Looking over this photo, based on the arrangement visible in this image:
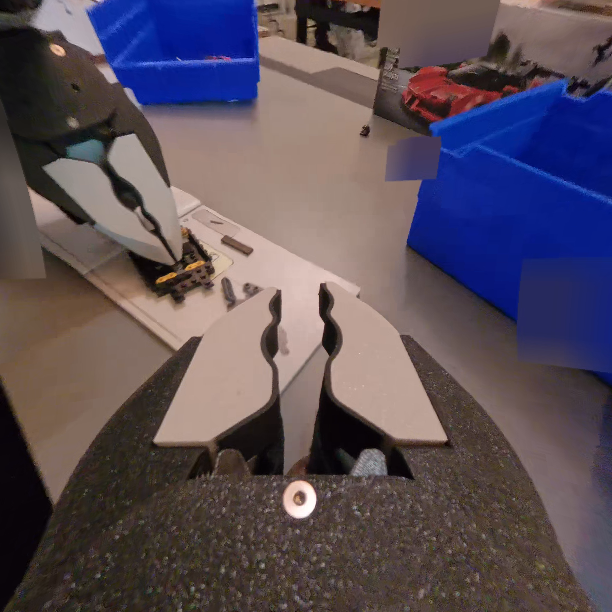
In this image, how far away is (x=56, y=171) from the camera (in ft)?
0.58

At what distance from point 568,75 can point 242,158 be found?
0.36 meters

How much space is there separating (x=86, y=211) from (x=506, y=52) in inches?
17.62

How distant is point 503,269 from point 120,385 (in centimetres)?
27.6

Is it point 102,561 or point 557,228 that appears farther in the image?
point 557,228

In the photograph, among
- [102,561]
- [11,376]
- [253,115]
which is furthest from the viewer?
[253,115]

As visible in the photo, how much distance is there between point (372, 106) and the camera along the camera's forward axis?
478 mm

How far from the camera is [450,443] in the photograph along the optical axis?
62mm

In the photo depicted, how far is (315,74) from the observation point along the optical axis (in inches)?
22.14

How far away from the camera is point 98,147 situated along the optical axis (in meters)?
0.20

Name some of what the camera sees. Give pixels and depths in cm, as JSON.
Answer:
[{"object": "assembly", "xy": [185, 275], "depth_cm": 22.3}]

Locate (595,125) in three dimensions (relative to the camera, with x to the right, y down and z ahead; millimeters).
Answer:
(274, -170, 264)

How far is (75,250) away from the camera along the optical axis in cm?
24.2

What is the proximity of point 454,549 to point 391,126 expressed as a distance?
51.5 cm

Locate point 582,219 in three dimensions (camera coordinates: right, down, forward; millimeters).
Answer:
(149, -46, 150)

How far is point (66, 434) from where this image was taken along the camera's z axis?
15.8 cm

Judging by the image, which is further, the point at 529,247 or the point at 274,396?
the point at 529,247

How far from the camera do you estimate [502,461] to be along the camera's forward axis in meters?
0.06
